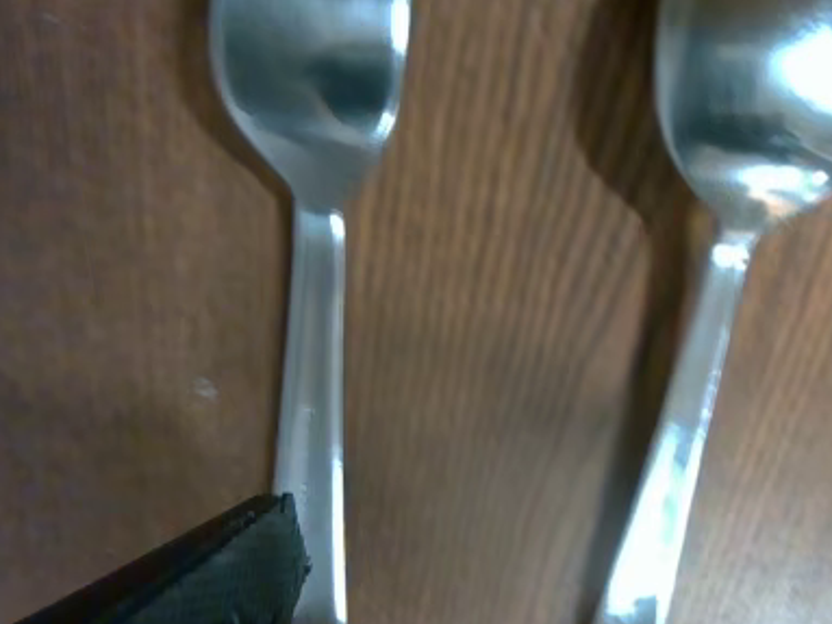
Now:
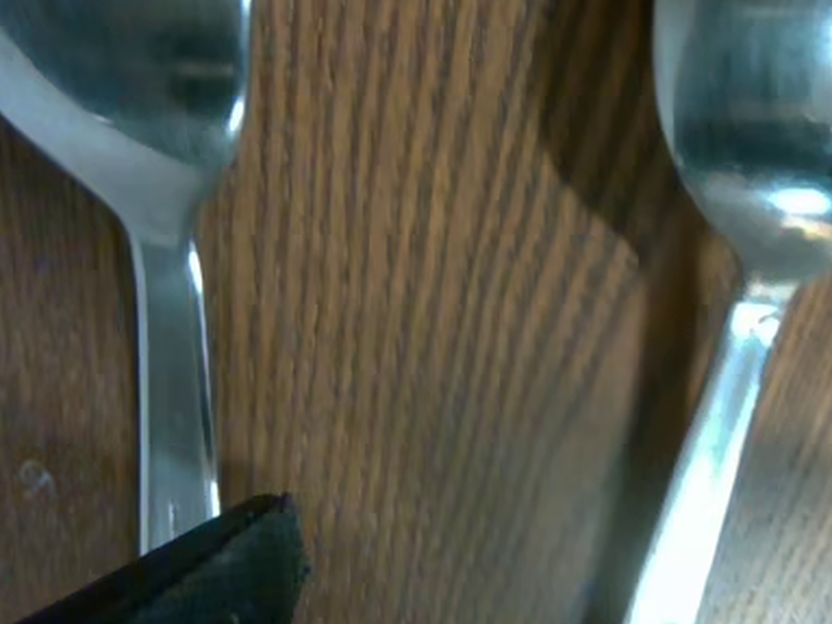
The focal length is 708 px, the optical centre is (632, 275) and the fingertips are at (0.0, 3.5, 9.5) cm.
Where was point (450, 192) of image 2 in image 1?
[512, 178]
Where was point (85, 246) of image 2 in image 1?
[256, 216]
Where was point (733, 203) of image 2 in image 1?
[711, 179]
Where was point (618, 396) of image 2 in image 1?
[629, 327]
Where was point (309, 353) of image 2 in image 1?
[407, 297]
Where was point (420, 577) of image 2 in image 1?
[478, 475]
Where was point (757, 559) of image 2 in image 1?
[737, 457]
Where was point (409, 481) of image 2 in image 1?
[475, 393]
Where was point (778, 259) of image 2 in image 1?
[744, 220]
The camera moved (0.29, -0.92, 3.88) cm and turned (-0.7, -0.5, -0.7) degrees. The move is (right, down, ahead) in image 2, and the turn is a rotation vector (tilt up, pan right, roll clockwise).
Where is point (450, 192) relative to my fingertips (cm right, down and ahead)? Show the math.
Match in image 1: (512, 178)
Lens distortion: small
With the camera's turn undone = (512, 178) rotated by (0.7, 0.5, 0.7) degrees = (519, 168)
Parallax in x = 519 - 450 = 69 px
Pixels from centre = 519 - 632 = -113 px
Depth = (focal length * move right - pixels from centre * move ahead) / parallax = (708 * 0.29 - (-113) * 3.88) / 69 = (205.32 - (-438.44)) / 69 = 643.76 / 69 = 9.3 cm
Right of the camera = (x - centre x) * depth / focal length = (450 - 632) * 9.3 / 708 = -2.4 cm
Down from the camera = (y - centre y) * depth / focal length = (192 - 275) * 9.3 / 708 = -1.1 cm
Offset = (right, down, depth) - fingertips = (-2.4, -1.1, 9.3) - (0.0, 3.5, 9.5) = (-2.4, -4.6, -0.2) cm
Is that point where the fingertips would close? no
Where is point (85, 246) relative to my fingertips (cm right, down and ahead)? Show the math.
Match in image 1: (256, 216)
Lens distortion: small
With the camera's turn undone = (256, 216) rotated by (0.7, 0.5, 0.7) degrees = (264, 203)
Parallax in x = 264 - 85 = 179 px
Pixels from centre = 264 - 632 = -368 px
Depth = (focal length * move right - pixels from centre * move ahead) / parallax = (708 * 0.29 - (-368) * 3.88) / 179 = (205.32 - (-1427.84)) / 179 = 1633.16 / 179 = 9.1 cm
Right of the camera = (x - centre x) * depth / focal length = (85 - 632) * 9.1 / 708 = -7.0 cm
Down from the camera = (y - centre y) * depth / focal length = (246 - 275) * 9.1 / 708 = -0.4 cm
Offset = (right, down, depth) - fingertips = (-7.0, -0.4, 9.1) - (0.0, 3.5, 9.5) = (-7.0, -3.9, -0.4) cm
Is that point where the fingertips would close? no
